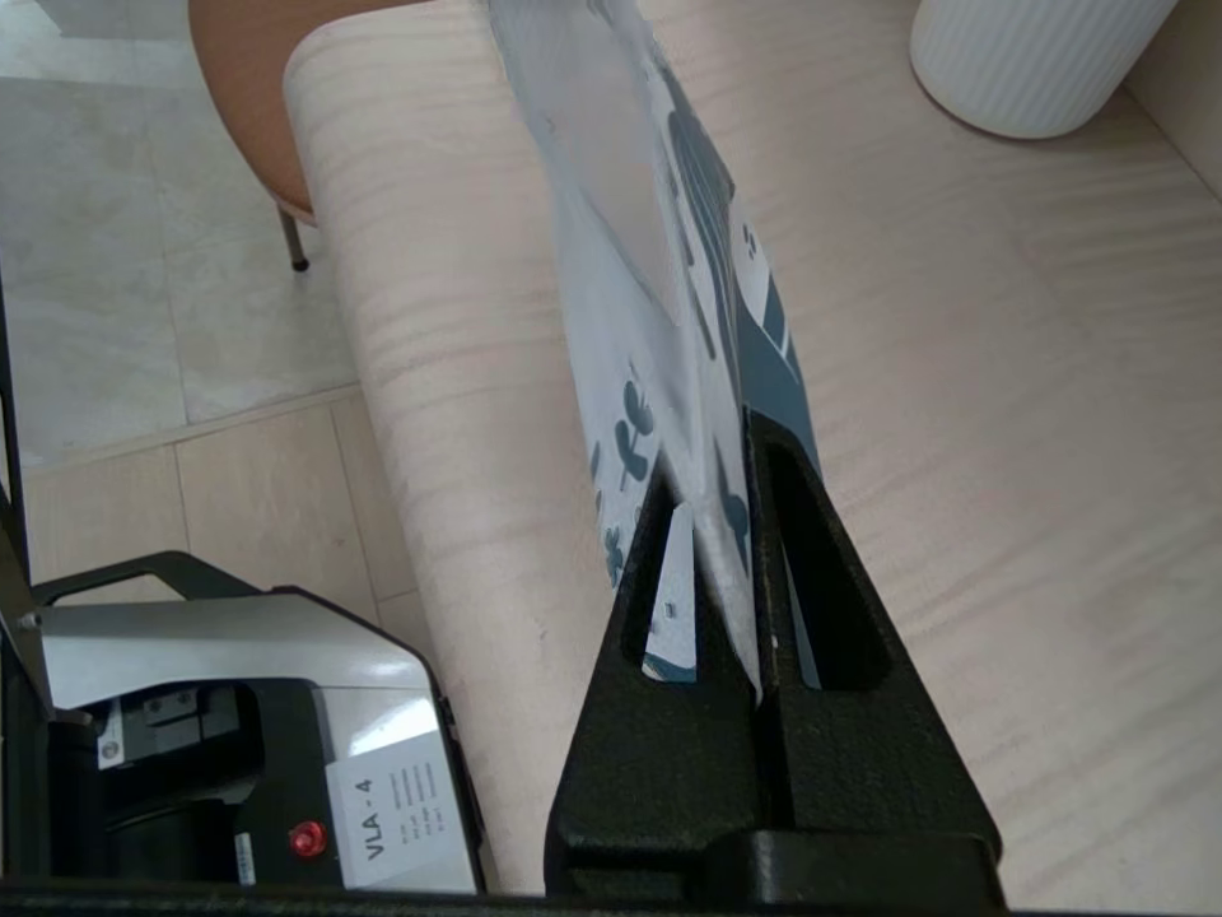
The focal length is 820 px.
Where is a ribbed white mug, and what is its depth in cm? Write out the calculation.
Pixel: (1024, 61)
Edge pixels: (914, 69), (1128, 69)
Size in the image = 1128 − 914 = 214 px
Real size ≈ 8.4 cm
Depth = focal length × real size / size in the image = 820 × 8.4 / 214 = 32.2 cm
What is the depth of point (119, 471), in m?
1.06
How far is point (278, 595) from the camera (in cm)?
76.9
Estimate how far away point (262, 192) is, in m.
1.29
